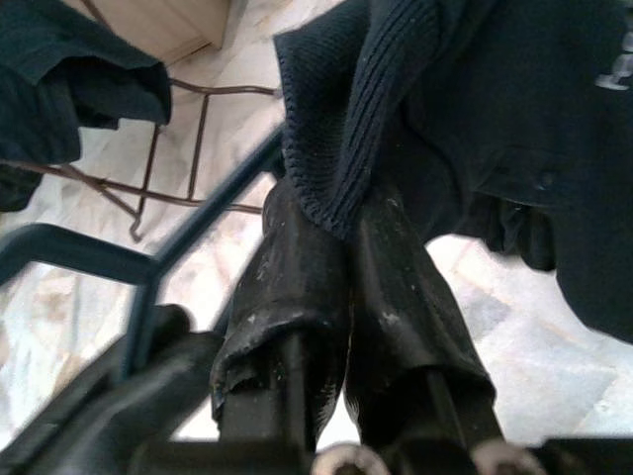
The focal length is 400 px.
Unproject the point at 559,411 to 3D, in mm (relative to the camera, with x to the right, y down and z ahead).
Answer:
(419, 307, 691)

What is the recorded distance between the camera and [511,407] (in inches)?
28.75

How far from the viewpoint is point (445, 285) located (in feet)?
0.224

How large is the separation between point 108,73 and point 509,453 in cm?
69.0

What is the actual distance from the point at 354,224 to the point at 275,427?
0.119 feet

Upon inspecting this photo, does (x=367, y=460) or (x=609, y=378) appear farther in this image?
(x=609, y=378)

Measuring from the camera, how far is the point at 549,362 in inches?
28.18

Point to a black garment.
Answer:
[514,118]

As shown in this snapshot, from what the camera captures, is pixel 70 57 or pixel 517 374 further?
pixel 517 374

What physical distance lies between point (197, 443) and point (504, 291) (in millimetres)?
826

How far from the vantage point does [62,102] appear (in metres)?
0.557

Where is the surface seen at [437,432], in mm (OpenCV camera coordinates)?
(20, 33, 67)

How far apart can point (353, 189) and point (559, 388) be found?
0.809 meters

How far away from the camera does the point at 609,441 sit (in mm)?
74

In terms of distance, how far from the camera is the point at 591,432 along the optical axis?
0.661 metres

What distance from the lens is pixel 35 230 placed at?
0.118 meters

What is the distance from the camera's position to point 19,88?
1.679 feet

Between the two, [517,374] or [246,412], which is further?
[517,374]
